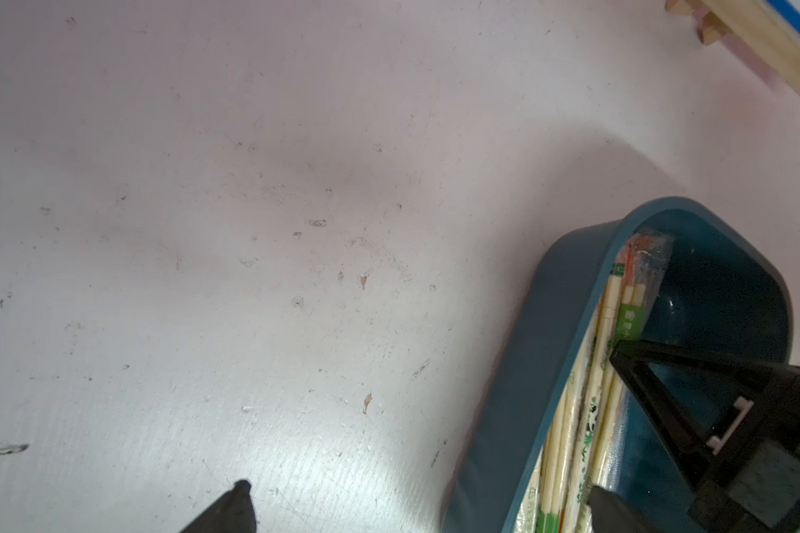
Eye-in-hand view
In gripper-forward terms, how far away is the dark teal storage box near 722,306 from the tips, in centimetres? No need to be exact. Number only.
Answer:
15
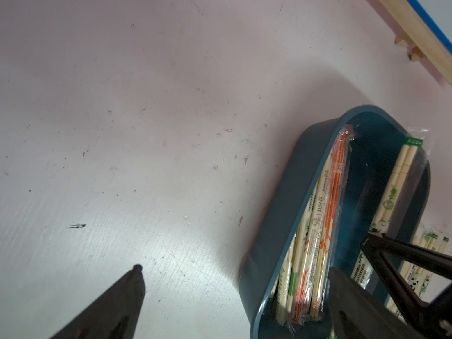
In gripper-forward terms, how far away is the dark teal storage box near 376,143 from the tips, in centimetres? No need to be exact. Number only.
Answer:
16
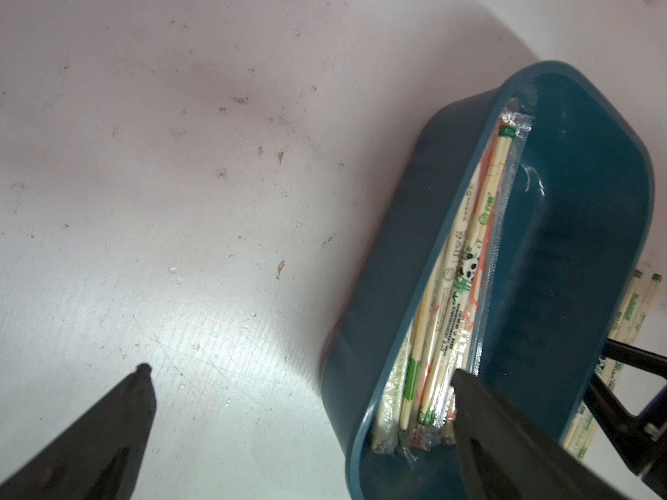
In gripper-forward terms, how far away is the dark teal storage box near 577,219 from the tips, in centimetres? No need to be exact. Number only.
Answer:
15
